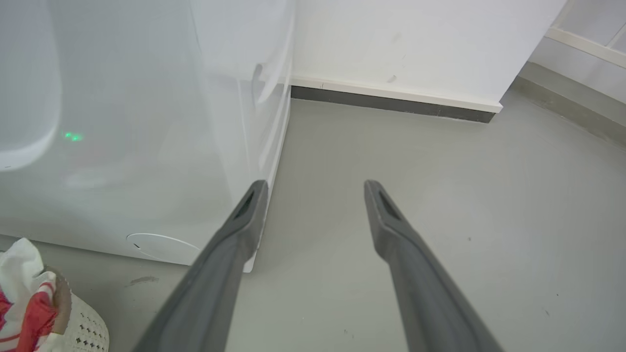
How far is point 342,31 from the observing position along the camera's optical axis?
0.676 metres

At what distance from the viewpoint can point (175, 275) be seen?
0.412m

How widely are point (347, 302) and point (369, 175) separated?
312 mm

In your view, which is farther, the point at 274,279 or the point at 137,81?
the point at 274,279

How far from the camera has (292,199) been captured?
0.555 meters

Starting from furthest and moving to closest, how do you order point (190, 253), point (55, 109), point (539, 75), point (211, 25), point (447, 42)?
point (539, 75) > point (447, 42) > point (190, 253) > point (55, 109) > point (211, 25)

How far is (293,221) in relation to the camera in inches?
20.33

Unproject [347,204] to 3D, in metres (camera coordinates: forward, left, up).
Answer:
(0.558, -0.083, -0.071)

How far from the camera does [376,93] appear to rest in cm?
78.3

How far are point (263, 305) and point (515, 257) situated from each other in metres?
0.526

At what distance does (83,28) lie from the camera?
0.127 m

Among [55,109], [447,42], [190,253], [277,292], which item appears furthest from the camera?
[447,42]

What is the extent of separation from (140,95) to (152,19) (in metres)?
0.055

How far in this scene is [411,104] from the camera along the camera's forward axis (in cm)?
80.5

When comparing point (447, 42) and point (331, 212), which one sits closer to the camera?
point (331, 212)

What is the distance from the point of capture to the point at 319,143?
69.1 centimetres

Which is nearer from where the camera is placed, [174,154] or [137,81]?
[137,81]

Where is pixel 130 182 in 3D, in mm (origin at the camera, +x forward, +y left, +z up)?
(233, 178, -8)

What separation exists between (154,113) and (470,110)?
2.998ft

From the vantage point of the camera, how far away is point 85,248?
1.259ft

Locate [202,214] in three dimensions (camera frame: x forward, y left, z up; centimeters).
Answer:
(27.3, 12.4, -4.7)

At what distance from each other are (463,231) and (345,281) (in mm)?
300

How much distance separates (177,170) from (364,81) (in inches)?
27.37
